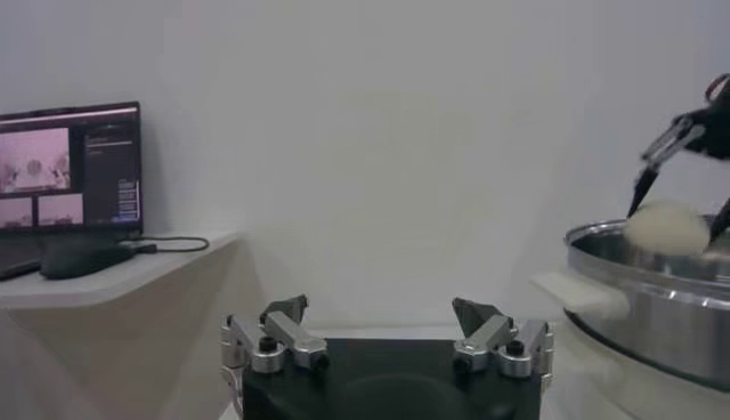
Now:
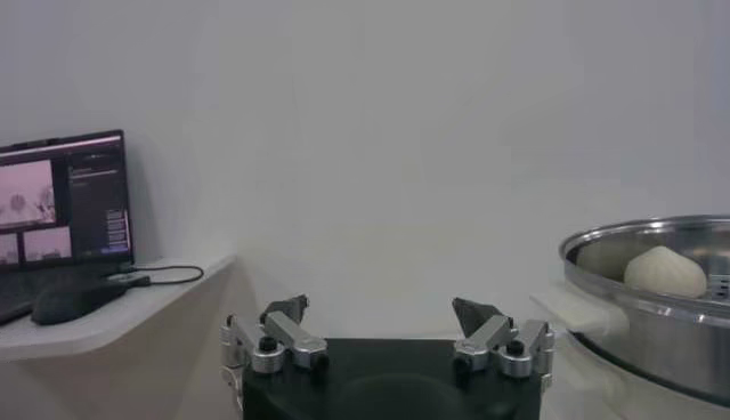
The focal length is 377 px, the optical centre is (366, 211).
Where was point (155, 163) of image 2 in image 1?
[169, 137]
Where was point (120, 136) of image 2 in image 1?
[136, 108]
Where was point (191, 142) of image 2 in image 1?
[204, 117]
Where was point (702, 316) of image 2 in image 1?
[706, 299]
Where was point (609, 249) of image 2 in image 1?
[617, 242]
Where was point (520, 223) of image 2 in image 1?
[528, 217]
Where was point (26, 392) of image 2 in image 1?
[32, 354]
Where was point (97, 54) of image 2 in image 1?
[119, 26]
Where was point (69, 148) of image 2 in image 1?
[85, 118]
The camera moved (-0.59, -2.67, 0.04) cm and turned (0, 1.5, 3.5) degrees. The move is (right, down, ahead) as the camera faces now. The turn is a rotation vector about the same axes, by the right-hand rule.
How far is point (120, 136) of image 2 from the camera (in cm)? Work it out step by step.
In image 1: (136, 108)
Lens distortion: small
Corrected for the turn = (136, 108) rotated by (0, -1.5, -3.5) degrees = (116, 121)
Parallax in y = 121 − 136 = -15 px
Pixels from centre = 121 − 211 = -90 px
Depth = (focal length × move down − pixels from centre × move ahead) ÷ parallax = (377 × (-2.67) − (-90) × 0.04) ÷ (-15) = (-1006.59 − (-3.6)) ÷ (-15) = -1002.99 ÷ (-15) = 66.9 cm
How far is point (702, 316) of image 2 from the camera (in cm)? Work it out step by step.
In image 1: (706, 299)
Lens distortion: small
Corrected for the turn = (706, 299) rotated by (0, -1.5, -3.5) degrees = (693, 277)
Parallax in y = 277 − 316 = -39 px
Pixels from centre = 277 − 211 = 66 px
Depth = (focal length × move down − pixels from centre × move ahead) ÷ parallax = (377 × (-2.67) − 66 × 0.04) ÷ (-39) = (-1006.59 − 2.64) ÷ (-39) = -1009.23 ÷ (-39) = 25.9 cm
